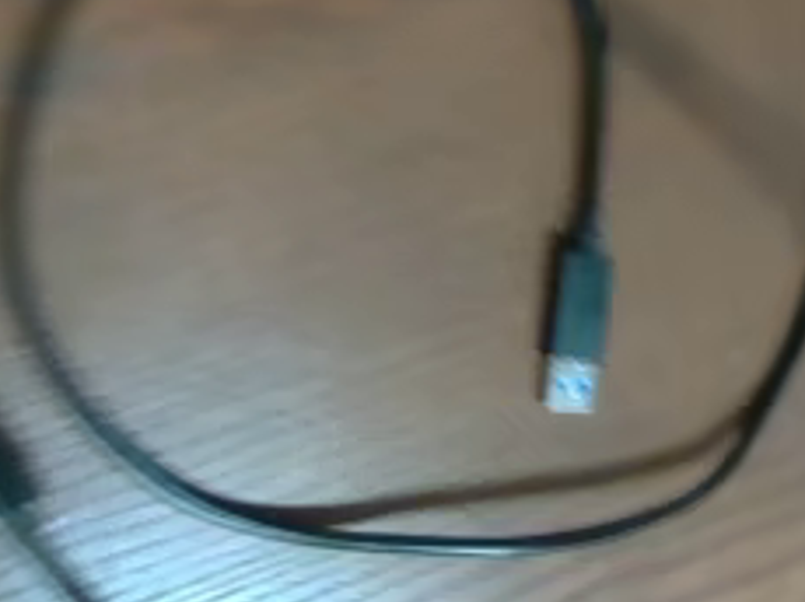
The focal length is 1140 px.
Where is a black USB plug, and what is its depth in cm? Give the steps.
Pixel: (579, 306)
Edges: (568, 412), (586, 235)
Span in the image = √((586 - 568)² + (412 - 235)²) = 178 px
Real span ≈ 4.5 cm
Distance = focal length × real span / span in the image = 1140 × 4.5 / 178 = 28.8 cm
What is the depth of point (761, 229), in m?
0.31
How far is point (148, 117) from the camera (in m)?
0.25
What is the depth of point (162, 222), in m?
0.25
